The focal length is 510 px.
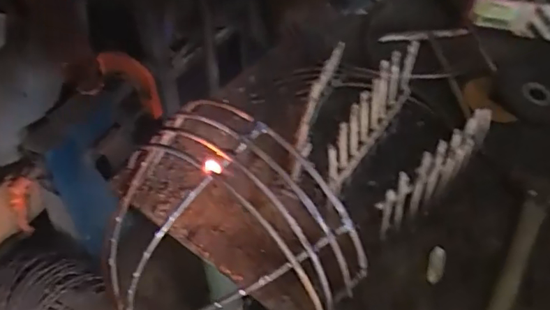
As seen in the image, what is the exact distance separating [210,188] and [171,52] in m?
1.107

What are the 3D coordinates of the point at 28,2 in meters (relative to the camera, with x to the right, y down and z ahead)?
(-0.610, -0.377, 1.253)

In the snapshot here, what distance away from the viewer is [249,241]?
19.26 inches

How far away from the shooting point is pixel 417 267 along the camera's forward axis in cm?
48.3

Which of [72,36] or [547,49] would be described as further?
[72,36]

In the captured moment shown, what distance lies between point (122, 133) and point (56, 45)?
0.291 metres

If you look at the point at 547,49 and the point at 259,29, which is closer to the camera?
the point at 547,49

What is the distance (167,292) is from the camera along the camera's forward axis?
131.0cm

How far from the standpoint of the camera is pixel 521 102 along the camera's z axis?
24.44 inches

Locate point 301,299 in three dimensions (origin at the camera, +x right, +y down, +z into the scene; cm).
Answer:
(2.4, 12.7, 44.7)

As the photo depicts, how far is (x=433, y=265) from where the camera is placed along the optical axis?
48.0 centimetres

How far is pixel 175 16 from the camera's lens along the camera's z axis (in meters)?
1.541

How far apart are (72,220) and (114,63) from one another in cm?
44.5

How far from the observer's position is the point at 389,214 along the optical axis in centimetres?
48.6

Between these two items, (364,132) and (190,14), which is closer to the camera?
(364,132)

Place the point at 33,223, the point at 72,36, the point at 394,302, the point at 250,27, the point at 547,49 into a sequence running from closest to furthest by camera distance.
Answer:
1. the point at 394,302
2. the point at 547,49
3. the point at 72,36
4. the point at 33,223
5. the point at 250,27

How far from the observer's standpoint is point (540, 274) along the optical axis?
1.544ft

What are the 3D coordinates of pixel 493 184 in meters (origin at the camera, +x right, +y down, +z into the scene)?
(0.241, 0.033, 0.560)

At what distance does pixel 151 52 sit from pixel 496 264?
1.325 m

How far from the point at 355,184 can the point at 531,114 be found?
24.2 centimetres

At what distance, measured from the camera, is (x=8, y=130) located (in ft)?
4.354

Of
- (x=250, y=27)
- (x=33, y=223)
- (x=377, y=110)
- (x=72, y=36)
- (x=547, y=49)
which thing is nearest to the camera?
(x=377, y=110)

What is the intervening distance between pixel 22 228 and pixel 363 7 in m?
1.151
